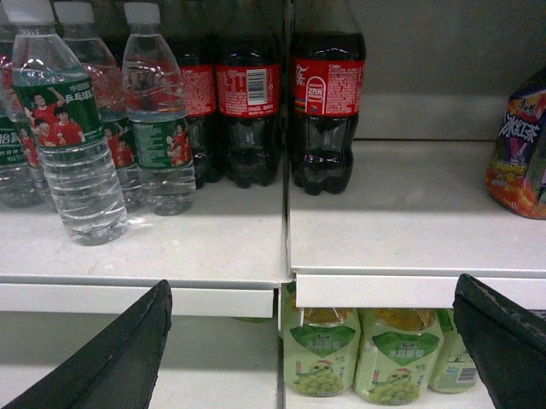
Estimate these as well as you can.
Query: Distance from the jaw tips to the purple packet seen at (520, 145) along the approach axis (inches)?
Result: Close to 11.4 inches.
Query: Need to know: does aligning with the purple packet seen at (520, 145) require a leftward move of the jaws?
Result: No.
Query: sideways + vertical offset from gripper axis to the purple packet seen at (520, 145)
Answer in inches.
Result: Shift 10.0 inches right and 2.1 inches down.
